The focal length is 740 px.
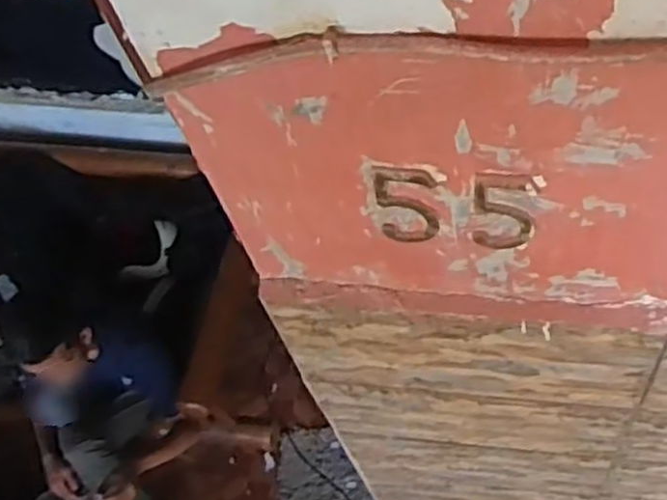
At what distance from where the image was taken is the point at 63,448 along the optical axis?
2270 mm

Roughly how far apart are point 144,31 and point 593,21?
0.911 ft

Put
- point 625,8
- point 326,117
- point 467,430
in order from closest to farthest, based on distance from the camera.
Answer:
point 625,8 < point 326,117 < point 467,430

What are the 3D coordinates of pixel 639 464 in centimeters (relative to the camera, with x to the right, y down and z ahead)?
(43.7, 30.9, 99.8)

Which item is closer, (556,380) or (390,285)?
(390,285)

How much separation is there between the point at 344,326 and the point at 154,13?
393mm

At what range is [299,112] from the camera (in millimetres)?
533

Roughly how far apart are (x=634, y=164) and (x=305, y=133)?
0.782ft

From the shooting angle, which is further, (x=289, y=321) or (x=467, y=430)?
(x=467, y=430)

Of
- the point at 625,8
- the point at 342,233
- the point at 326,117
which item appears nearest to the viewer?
the point at 625,8

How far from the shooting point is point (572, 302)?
0.67 meters

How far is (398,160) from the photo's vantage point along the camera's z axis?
55.5 cm

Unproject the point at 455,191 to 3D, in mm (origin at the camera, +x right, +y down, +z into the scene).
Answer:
(95, -45, 567)

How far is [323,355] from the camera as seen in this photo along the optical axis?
876 millimetres

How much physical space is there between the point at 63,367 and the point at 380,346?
1526 millimetres

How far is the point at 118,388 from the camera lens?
2.36 m

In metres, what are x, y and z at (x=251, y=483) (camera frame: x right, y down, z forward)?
(-0.270, 0.812, 2.654)

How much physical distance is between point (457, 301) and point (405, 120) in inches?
9.80

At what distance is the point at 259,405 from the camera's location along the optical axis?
2.80 m

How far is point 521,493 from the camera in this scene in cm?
119.3

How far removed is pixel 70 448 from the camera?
2304 mm

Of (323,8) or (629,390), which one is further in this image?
(629,390)

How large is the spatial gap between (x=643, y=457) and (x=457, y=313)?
450mm
